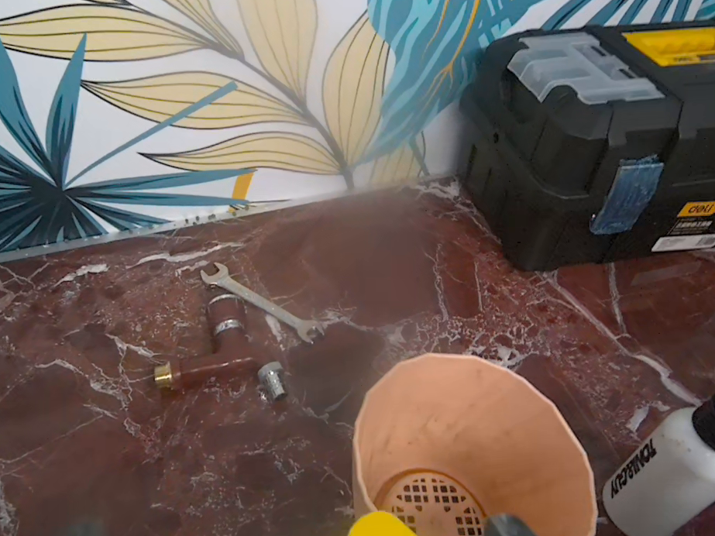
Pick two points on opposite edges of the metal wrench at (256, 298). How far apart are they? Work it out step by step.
True span ≈ 13.2 cm
Endpoints: (213, 273), (320, 335)
Apparent span = √((320 - 213)² + (335 - 273)²) = 124 px
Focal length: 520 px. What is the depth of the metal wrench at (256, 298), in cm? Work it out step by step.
Distance from the camera = focal length · true span / apparent span = 520 · 13.2 / 124 = 55.4 cm
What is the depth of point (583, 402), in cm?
46.9
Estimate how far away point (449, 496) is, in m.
0.389
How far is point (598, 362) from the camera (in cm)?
49.9
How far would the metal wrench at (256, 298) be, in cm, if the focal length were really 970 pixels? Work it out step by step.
Distance from the camera = focal length · true span / apparent span = 970 · 13.2 / 124 = 103.3 cm
